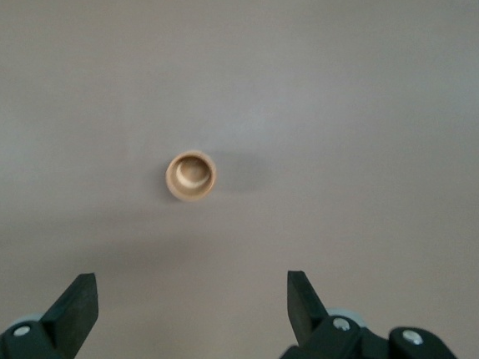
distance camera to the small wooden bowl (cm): 63.1
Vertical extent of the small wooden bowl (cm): 8.4
